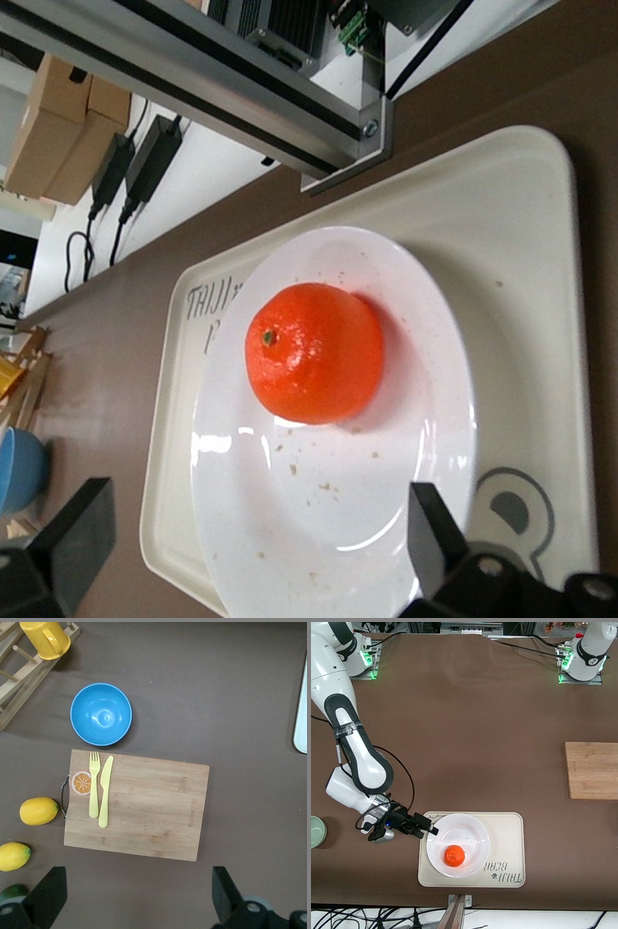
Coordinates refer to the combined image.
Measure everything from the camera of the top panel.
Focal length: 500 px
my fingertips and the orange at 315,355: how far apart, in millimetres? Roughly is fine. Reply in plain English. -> Distance from the claw tips to the orange at 315,355 is estimated at 86 mm.
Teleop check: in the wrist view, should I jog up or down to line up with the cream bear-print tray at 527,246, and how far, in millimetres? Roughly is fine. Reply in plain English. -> Relative to where the jaws point in the wrist view, the cream bear-print tray at 527,246 is 81 mm up.
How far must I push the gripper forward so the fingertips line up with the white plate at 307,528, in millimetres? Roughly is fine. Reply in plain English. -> Along the tool axis, the white plate at 307,528 sits beyond the tool tip by 119 mm.
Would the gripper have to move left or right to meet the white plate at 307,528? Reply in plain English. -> For alignment with the white plate at 307,528, the direction of travel is right.
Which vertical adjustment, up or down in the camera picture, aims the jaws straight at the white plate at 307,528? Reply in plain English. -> In the wrist camera frame, the gripper points at the white plate at 307,528 by going down.
